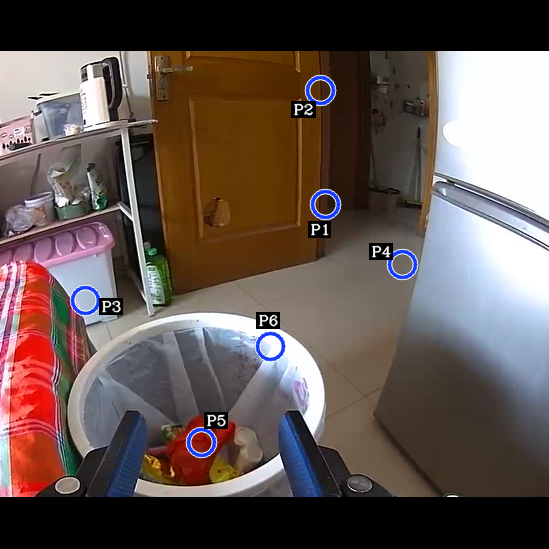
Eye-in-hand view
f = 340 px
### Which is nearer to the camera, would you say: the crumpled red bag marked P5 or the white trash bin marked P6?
The nearer one is the crumpled red bag.

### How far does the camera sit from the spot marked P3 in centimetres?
Looks like 107.1 centimeters.

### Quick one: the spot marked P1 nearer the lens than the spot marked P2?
No

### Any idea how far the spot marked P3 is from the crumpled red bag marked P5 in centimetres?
That's roughly 96.6 centimeters.

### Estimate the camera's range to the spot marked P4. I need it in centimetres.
Close to 184.5 centimeters.

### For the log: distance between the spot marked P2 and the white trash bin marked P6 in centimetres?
roughly 139.7 centimeters

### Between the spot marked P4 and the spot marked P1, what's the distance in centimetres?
About 58.4 centimeters, straight-line.

